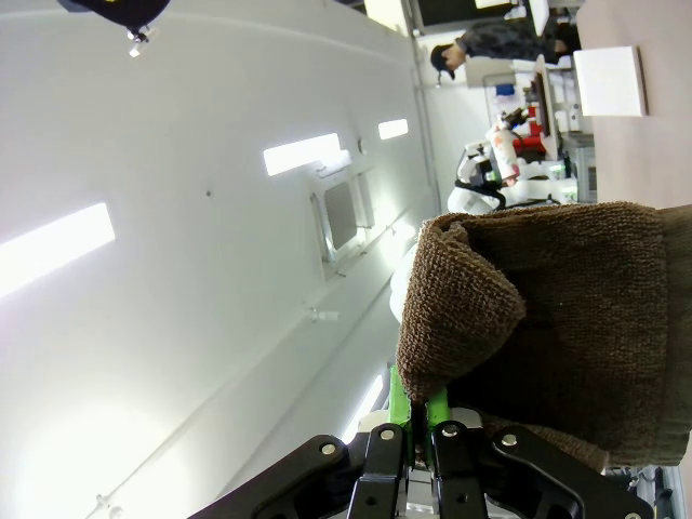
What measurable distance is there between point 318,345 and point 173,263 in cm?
146.2

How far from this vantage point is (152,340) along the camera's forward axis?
1.723 metres

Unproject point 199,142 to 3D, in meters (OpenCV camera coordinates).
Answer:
(-0.769, -0.707, 1.986)

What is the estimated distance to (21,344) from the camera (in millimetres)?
1132

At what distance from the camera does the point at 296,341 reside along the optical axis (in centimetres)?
275.4

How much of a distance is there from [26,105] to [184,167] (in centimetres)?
91.6

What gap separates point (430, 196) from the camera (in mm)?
5915

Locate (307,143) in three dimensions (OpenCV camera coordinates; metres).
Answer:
(-0.252, -0.993, 2.936)

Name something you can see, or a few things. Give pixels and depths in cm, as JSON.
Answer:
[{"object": "cloth", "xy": [551, 313], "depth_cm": 12.0}]

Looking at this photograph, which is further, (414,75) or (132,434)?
(414,75)

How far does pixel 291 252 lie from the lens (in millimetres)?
2739

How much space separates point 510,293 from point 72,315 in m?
1.701

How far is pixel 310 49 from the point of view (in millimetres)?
2981

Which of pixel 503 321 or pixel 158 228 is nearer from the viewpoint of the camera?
pixel 503 321

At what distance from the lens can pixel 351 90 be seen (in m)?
3.650

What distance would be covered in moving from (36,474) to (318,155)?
2858mm

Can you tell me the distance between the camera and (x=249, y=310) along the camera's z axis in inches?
92.10

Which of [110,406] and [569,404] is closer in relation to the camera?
[569,404]
